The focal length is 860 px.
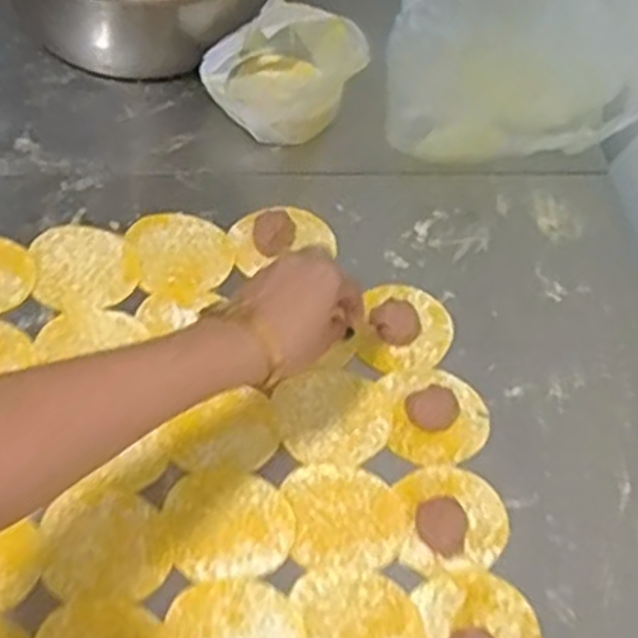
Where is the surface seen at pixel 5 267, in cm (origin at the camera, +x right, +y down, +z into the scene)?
(-24.1, -4.0, 64.4)

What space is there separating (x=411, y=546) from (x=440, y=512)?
0.100ft

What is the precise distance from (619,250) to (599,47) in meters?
0.209

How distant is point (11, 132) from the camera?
742 mm

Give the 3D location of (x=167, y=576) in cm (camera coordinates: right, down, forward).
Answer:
(-9.8, 16.6, 53.9)

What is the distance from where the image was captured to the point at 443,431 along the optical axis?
2.091 feet

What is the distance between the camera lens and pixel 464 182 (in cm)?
78.5

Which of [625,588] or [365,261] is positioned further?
[365,261]

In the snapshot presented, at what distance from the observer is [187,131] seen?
2.525ft

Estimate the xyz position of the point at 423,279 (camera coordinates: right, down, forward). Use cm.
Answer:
(8.3, -3.1, 71.7)

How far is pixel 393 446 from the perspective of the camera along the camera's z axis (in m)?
0.626

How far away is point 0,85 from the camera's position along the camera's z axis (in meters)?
0.753

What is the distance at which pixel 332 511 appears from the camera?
0.585 meters

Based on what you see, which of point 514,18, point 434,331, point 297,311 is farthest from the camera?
point 514,18

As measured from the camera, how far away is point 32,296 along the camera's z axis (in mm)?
636

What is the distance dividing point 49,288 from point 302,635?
1.037 ft

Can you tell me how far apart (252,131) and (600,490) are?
1.333 ft

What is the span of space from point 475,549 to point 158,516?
21.6cm

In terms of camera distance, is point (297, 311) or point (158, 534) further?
point (158, 534)

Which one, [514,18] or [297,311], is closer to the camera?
[297,311]

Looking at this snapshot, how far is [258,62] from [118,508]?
1.415ft

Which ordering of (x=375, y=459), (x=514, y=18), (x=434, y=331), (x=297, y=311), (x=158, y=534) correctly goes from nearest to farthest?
(x=297, y=311), (x=158, y=534), (x=375, y=459), (x=434, y=331), (x=514, y=18)

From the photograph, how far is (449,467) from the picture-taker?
0.622 metres
